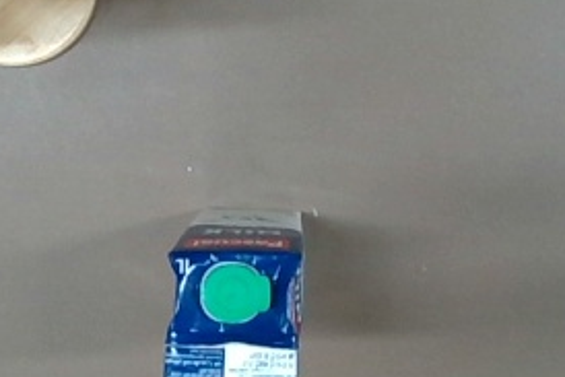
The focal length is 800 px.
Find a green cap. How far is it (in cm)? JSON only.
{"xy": [234, 289], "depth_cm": 42.1}
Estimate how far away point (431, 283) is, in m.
0.624
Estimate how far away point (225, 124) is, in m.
0.609
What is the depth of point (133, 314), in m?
0.628
